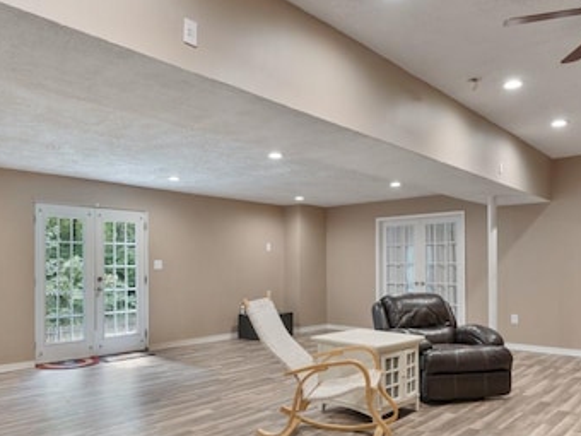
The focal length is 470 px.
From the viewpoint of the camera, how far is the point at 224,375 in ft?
17.2

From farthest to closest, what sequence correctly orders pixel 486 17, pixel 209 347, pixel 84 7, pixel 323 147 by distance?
pixel 209 347 > pixel 323 147 > pixel 486 17 > pixel 84 7

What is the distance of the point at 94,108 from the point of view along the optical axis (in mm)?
3701

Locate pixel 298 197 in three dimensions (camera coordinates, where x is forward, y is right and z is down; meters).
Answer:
(8.26, 0.13, -0.31)

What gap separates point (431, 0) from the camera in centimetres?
285

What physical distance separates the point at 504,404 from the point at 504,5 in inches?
124

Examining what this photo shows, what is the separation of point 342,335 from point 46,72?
2.79 metres

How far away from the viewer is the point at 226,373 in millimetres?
5329

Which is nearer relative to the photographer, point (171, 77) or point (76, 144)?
point (171, 77)

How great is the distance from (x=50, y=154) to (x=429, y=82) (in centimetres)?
387

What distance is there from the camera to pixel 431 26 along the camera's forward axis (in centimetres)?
313

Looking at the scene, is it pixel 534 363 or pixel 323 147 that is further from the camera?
pixel 534 363

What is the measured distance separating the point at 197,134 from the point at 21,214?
2.97 m

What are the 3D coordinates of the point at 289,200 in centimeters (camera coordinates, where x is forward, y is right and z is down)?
(868, -2, -27)

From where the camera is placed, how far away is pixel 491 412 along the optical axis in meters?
3.79

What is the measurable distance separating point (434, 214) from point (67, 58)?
22.0 feet

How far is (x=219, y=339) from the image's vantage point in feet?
25.7

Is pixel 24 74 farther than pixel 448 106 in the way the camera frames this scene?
No

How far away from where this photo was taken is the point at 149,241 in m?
7.12

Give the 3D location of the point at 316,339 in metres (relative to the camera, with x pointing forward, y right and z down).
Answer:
(3.74, 0.21, 0.99)

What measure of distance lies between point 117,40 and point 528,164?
17.5 feet

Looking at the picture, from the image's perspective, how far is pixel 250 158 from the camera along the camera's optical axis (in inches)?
206

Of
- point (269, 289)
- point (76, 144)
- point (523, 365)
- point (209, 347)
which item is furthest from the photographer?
point (269, 289)
